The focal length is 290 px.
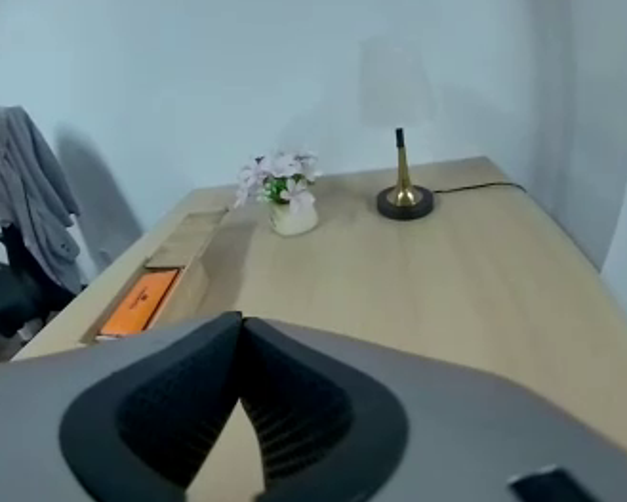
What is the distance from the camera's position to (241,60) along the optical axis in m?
0.691

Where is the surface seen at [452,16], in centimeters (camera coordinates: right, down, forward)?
(39.8, -56.3, 57.4)

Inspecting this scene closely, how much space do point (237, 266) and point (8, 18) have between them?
5.192 feet

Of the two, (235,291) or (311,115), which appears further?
(311,115)

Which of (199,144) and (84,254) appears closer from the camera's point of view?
(199,144)

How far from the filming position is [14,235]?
747 millimetres

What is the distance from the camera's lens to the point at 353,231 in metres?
0.628

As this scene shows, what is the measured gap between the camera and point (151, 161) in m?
0.916

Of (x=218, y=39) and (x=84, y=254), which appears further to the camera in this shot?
(x=84, y=254)

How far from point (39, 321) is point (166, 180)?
0.849 meters

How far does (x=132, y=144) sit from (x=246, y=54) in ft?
1.864

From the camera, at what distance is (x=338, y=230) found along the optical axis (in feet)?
2.109

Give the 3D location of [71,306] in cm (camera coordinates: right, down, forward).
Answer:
(-51.0, 15.5, 50.5)

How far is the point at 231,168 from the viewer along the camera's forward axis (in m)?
0.903

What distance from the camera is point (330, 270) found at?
0.548 m

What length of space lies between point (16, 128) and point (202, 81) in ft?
2.619

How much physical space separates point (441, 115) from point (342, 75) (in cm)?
29.8

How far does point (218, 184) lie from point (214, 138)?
16.7 centimetres

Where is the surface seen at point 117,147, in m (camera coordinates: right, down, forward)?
(-0.759, -0.373, 0.896)

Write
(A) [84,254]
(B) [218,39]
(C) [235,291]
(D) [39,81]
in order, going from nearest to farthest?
(C) [235,291], (B) [218,39], (D) [39,81], (A) [84,254]

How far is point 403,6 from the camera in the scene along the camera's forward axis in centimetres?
57.3

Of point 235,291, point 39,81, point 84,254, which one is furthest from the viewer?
point 84,254

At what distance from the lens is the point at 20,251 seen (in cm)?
78.1
